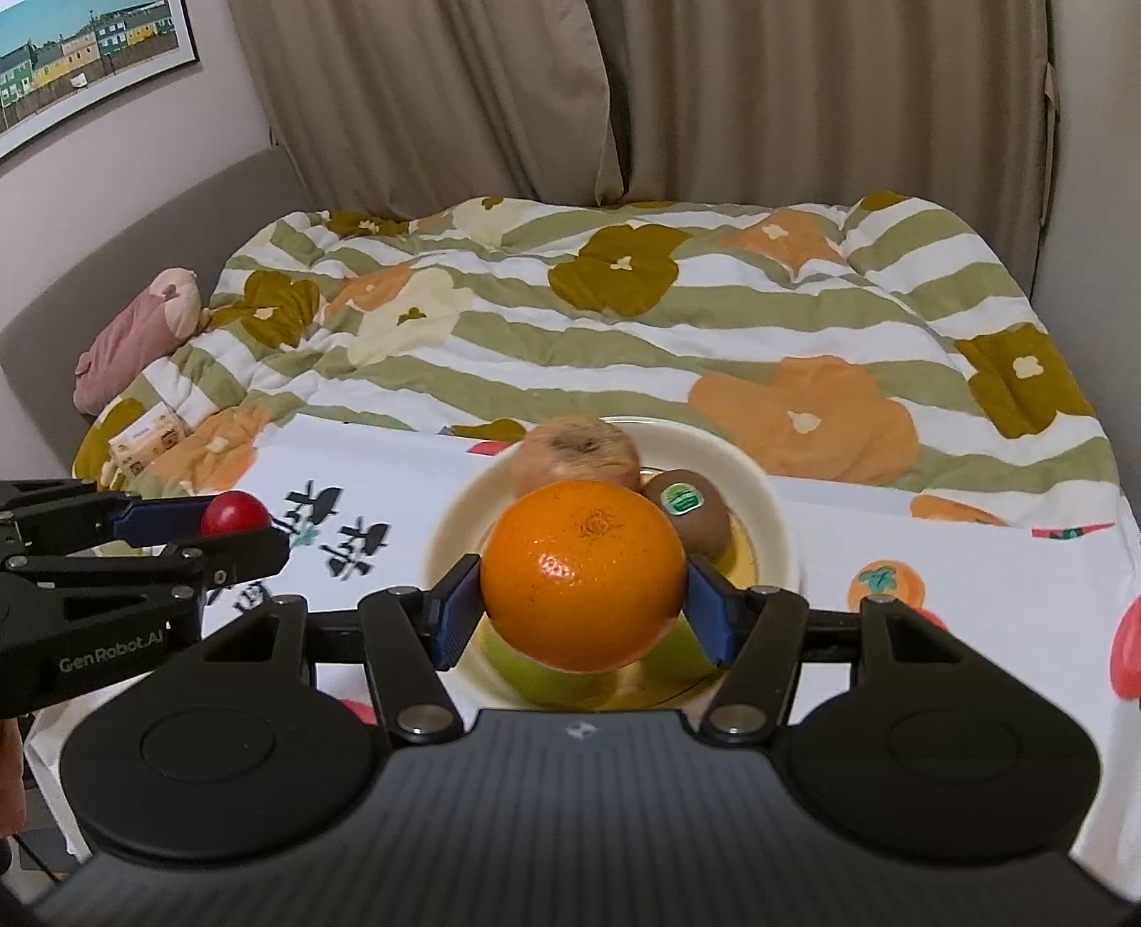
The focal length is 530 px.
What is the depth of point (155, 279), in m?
0.90
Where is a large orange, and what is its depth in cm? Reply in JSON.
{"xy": [584, 565], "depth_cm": 11.8}
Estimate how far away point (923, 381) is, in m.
0.57
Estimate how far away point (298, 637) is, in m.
0.07
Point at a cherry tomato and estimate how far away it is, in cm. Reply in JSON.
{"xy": [235, 510], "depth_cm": 16.9}
